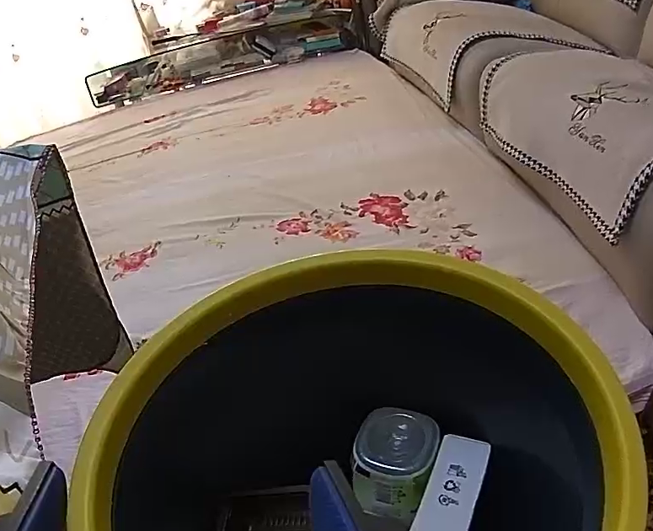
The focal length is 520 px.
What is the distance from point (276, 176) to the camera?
4.579ft

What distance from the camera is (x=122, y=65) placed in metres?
2.301

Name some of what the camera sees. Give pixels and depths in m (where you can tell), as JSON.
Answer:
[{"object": "flowered cover", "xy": [276, 174], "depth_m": 1.405}, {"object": "yellow-rimmed bin", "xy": [361, 275], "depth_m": 0.272}, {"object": "green-labelled jar", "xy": [390, 460], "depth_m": 0.282}, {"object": "white box", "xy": [449, 494], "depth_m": 0.258}, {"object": "beige sofa", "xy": [613, 131]}]

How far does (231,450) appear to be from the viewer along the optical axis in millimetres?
277

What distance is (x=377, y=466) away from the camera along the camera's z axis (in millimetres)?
281

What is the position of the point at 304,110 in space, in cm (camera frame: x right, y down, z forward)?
(-5.5, -53.6, 175.5)

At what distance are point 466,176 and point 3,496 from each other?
1.269 meters

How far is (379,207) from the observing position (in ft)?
3.965

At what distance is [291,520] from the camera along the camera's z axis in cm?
28.0

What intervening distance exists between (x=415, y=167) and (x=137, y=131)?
3.763 ft

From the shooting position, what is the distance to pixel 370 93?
1.813 metres

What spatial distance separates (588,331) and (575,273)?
15.4 centimetres

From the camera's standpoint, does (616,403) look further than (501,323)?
No

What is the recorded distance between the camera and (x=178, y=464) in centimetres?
24.2

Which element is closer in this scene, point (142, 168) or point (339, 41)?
point (142, 168)

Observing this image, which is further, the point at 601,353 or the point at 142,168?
the point at 142,168

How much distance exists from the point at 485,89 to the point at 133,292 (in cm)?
99.2

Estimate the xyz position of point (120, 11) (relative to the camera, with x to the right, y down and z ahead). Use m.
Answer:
(-0.956, -1.359, 2.311)
